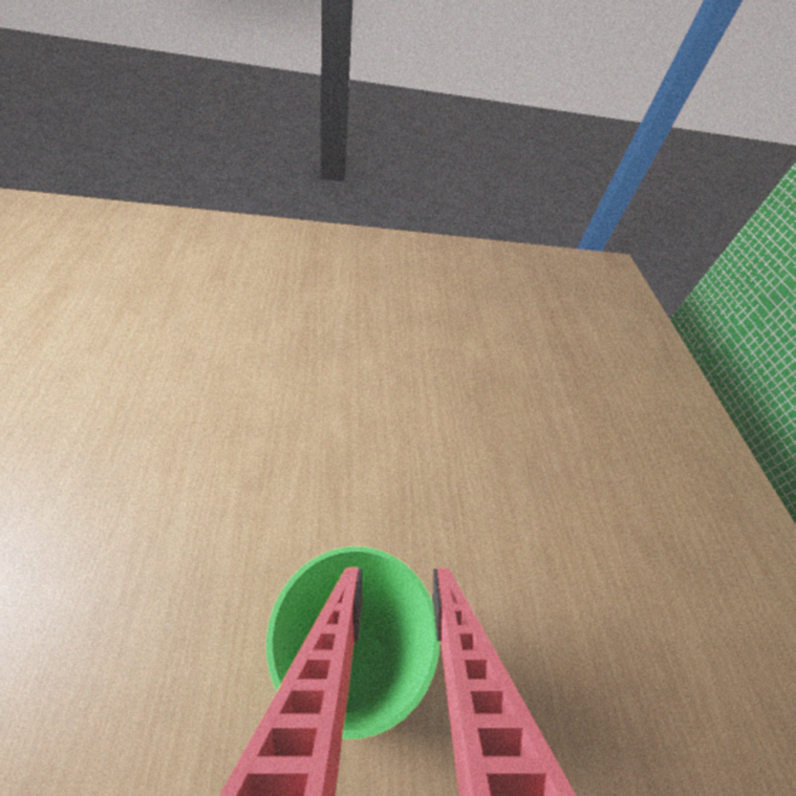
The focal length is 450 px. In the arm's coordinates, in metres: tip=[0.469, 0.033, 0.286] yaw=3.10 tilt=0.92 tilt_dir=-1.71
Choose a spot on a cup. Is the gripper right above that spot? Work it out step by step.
Cup: pixel (384, 640)
Going straight down, the gripper lands at: (355, 674)
Offset right in the image ~ 0.018 m
Offset up in the image ~ 0.019 m
Image right, in the arm's axes = (cos(yaw), sin(yaw)) = (cos(3.10), sin(3.10)) = (-0.999, 0.042)
Image up, in the arm's axes = (-sin(yaw), cos(yaw)) = (-0.042, -0.999)
Move = offset right * image right + offset up * image up = 0.018 * (-0.999, 0.042) + 0.019 * (-0.042, -0.999) = (-0.019, -0.018) m
Target = tip + move = (0.469, 0.033) + (-0.019, -0.018) = (0.450, 0.015) m
Length of the move = sqrt((-0.019)**2 + (-0.018)**2) = 0.026 m
Lined up (within 0.02 m)? 0.026 >= 0.02, so no
